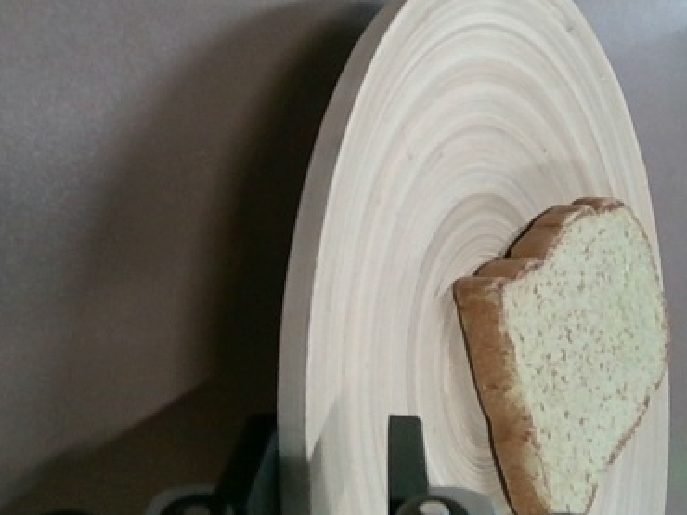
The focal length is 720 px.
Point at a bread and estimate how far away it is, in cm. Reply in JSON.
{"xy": [561, 316], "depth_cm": 29.5}
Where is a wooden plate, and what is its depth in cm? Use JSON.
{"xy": [478, 112], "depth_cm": 26.7}
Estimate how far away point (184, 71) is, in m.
0.19
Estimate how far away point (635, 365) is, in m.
0.34
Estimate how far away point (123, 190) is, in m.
0.17
